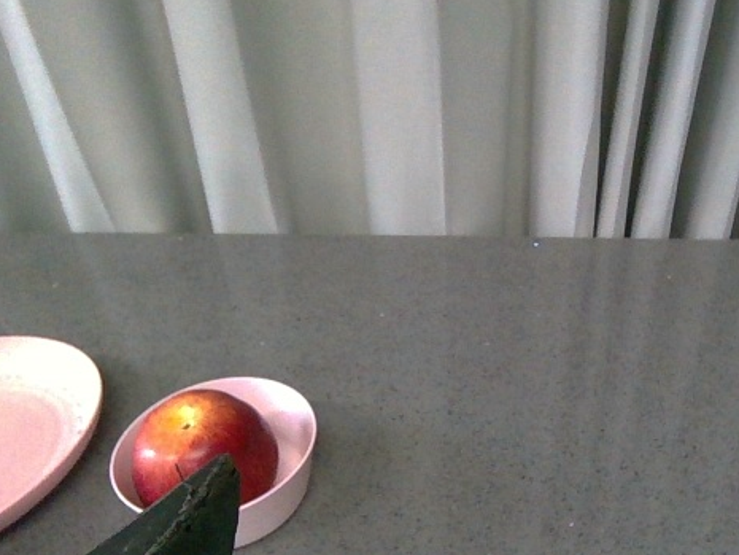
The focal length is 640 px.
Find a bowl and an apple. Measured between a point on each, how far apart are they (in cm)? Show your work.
Bowl: pixel (283, 409), depth ≈ 43.1 cm
Apple: pixel (202, 425), depth ≈ 35.5 cm
Gap in the image plane ≈ 2.6 cm
Depth gap = 43.1 − 35.5 = 7.6 cm
Distance = √(gap in the image plane² + depth gap²) = √(2.6² + 7.6²) = 8.0 cm
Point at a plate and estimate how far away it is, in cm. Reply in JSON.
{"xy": [19, 395], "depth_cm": 48.8}
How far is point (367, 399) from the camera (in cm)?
48.6
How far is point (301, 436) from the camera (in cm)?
41.8
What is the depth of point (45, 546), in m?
0.372
